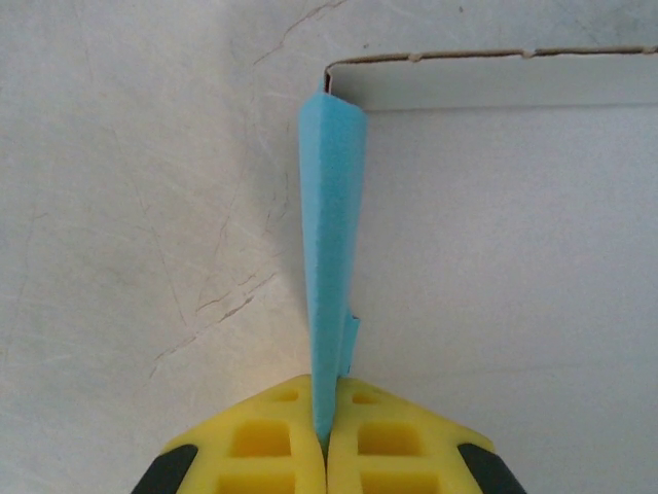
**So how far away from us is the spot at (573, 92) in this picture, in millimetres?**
89

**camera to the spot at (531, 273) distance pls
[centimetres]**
9.7

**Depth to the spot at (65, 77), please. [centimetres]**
8.2

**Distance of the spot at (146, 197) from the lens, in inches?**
3.4

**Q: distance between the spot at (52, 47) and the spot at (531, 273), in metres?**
0.116

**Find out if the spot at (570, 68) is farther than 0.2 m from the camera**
No

